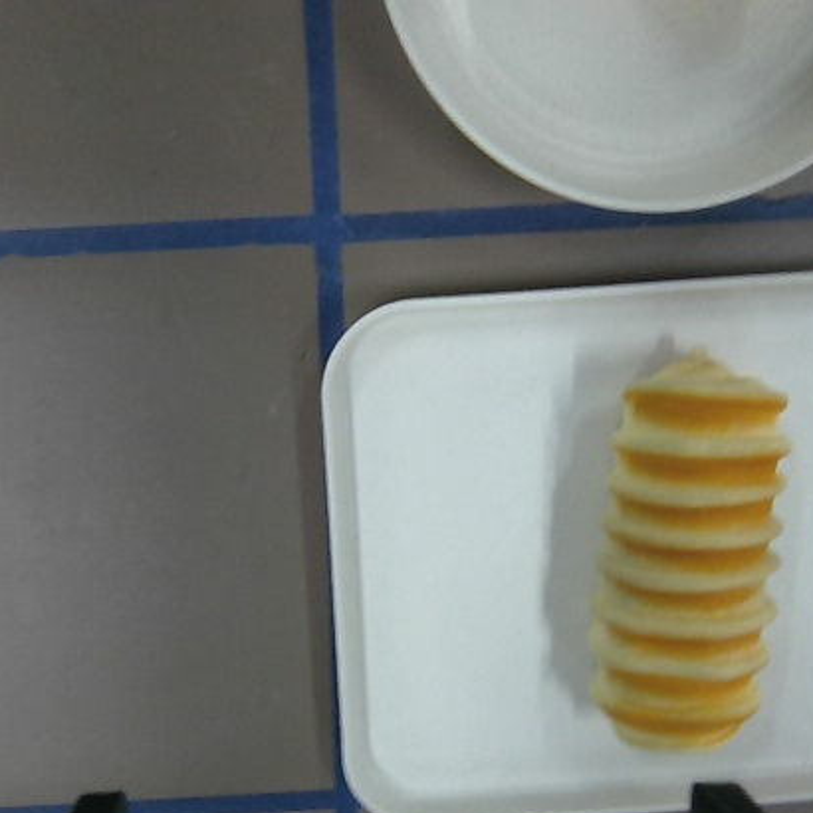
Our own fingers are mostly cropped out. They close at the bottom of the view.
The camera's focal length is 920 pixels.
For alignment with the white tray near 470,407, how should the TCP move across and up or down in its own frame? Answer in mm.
To line the gripper up with the white tray near 470,407 in its own frame, it should move 40 millimeters right and 62 millimeters up.

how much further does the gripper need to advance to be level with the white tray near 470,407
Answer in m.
0.204 meters more.

